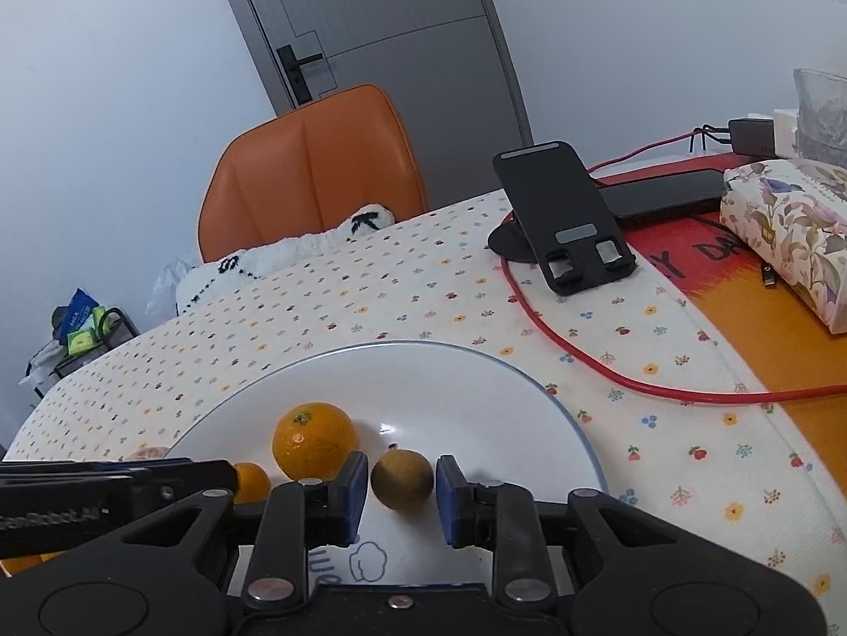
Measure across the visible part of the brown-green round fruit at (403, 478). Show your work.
Actual span ≈ 2.1 cm
Endpoints: (385, 506), (420, 454)
Span in pixels = √((420 − 385)² + (506 − 454)²) = 63 px
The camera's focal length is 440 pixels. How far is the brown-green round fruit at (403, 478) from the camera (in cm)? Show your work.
Depth = focal length × actual span / span in pixels = 440 × 2.1 / 63 = 14.7 cm
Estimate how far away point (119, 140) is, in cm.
129.0
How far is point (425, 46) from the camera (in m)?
1.286
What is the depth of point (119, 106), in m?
1.214
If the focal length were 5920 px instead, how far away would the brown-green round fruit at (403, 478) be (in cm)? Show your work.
Depth = focal length × actual span / span in pixels = 5920 × 2.1 / 63 = 197.3 cm
